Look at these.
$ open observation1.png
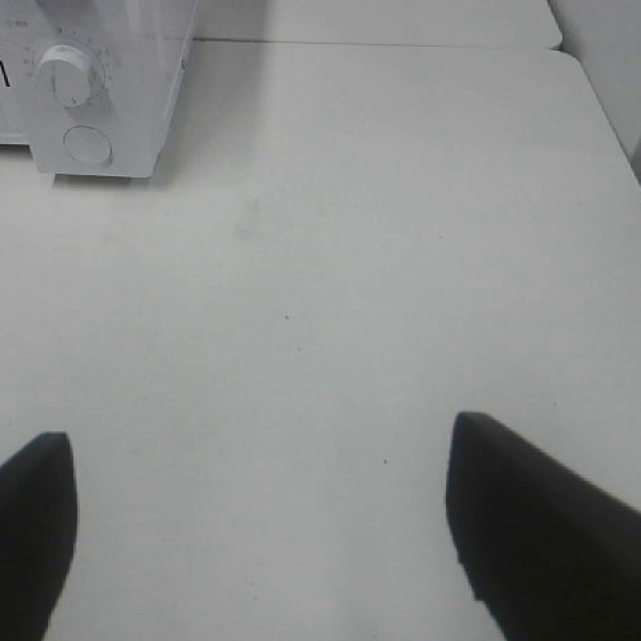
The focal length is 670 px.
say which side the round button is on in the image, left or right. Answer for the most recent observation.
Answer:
left
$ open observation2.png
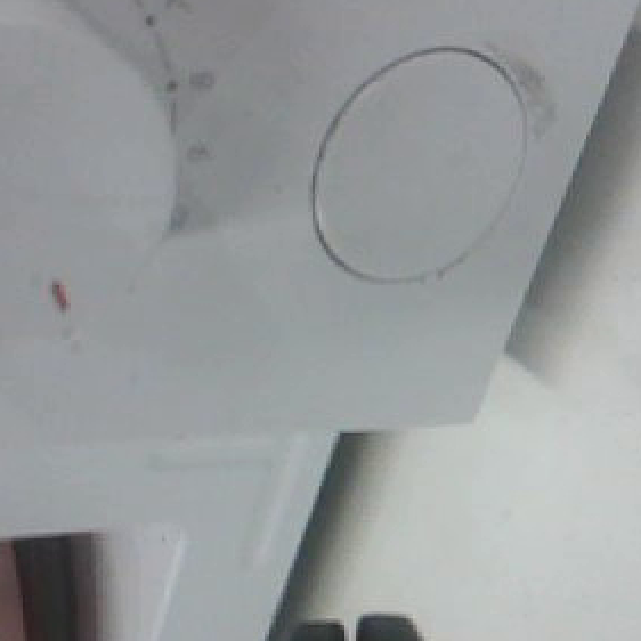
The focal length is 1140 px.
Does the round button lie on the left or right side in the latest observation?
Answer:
right
